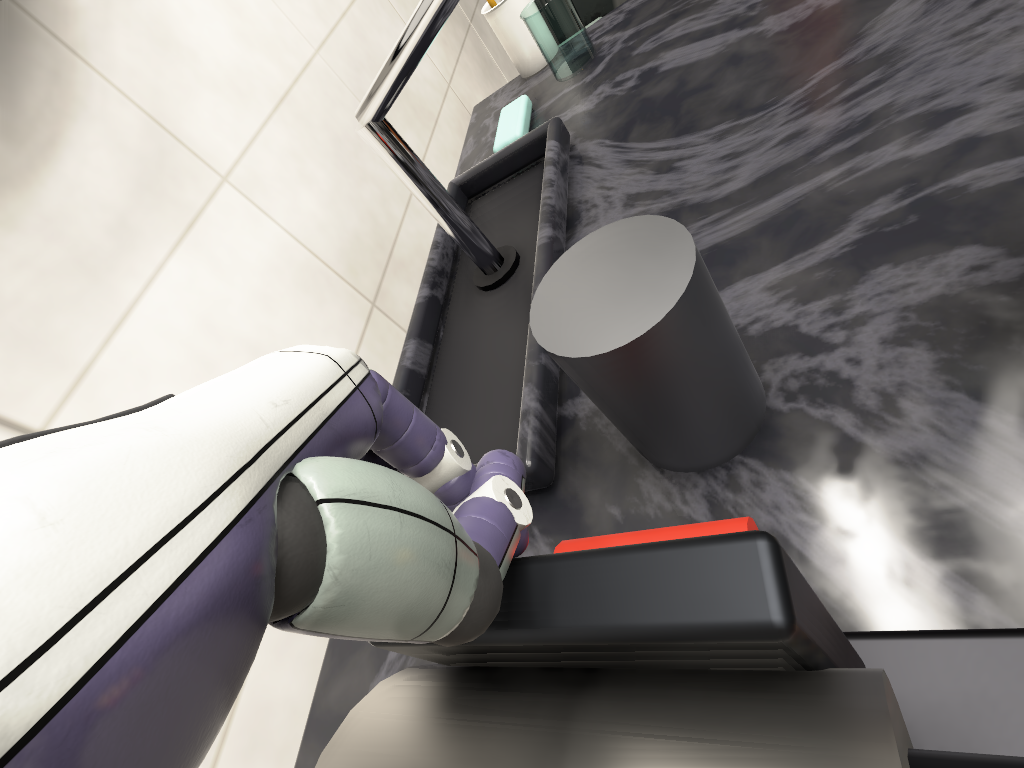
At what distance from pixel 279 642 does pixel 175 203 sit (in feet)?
1.42

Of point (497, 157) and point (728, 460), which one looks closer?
point (728, 460)

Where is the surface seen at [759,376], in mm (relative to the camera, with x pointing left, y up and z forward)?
(-157, 5, 323)

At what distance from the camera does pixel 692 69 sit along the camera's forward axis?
1.856 feet

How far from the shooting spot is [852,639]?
0.689 feet

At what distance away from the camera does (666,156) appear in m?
0.51

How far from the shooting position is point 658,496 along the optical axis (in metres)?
0.32

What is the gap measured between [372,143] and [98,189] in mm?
243

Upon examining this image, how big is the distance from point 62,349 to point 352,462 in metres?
0.44

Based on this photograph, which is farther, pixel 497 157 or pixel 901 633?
pixel 497 157

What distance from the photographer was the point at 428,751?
0.13 m

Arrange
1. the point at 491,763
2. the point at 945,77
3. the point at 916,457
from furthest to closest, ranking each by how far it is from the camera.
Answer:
1. the point at 945,77
2. the point at 916,457
3. the point at 491,763

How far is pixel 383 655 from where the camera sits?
1.238 feet

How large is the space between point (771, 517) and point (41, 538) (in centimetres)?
29.8

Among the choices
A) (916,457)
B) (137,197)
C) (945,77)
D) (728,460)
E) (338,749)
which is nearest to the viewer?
(338,749)

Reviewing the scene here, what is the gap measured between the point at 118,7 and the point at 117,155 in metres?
0.17

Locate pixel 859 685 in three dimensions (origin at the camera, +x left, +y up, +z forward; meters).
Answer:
(-0.072, -0.062, 0.105)

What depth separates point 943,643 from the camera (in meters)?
0.19

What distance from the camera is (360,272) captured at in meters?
0.69

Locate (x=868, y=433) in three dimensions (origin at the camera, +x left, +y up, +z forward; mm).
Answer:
(-189, -26, 270)

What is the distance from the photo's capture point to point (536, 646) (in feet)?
0.41

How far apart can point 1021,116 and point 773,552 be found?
39.1 cm

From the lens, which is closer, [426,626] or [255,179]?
[426,626]
